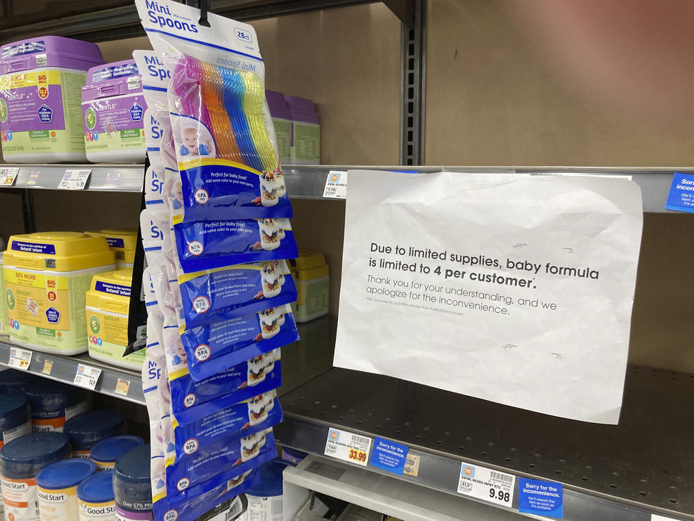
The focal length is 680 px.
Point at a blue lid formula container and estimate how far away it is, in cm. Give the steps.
Position in the image: (55, 404)
Edges: (31, 409), (88, 397)
Apparent size = sqrt((88 - 31)^2 + (409 - 397)^2) = 58 px
Actual size ≈ 10.8 cm
Distance = focal length * actual size / apparent size = 680 * 10.8 / 58 = 126.6 cm
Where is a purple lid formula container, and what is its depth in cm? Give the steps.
Position in the image: (114, 113)
Edges: (113, 62), (115, 162)
Apparent size = sqrt((115 - 113)^2 + (162 - 62)^2) = 100 px
Actual size ≈ 14.7 cm
Distance = focal length * actual size / apparent size = 680 * 14.7 / 100 = 100.0 cm
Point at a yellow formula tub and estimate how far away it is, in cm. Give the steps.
Position in the image: (111, 319)
Edges: (107, 272), (114, 365)
Apparent size = sqrt((114 - 107)^2 + (365 - 272)^2) = 93 px
Actual size ≈ 13.7 cm
Distance = focal length * actual size / apparent size = 680 * 13.7 / 93 = 100.2 cm
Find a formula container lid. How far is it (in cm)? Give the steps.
Position in the image: (57, 252)
Edges: (5, 252), (113, 253)
Apparent size = sqrt((113 - 5)^2 + (253 - 252)^2) = 108 px
Actual size ≈ 16.8 cm
Distance = focal length * actual size / apparent size = 680 * 16.8 / 108 = 105.8 cm
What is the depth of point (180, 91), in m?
0.735
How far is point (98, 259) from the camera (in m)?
1.071
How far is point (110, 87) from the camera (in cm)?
100.3
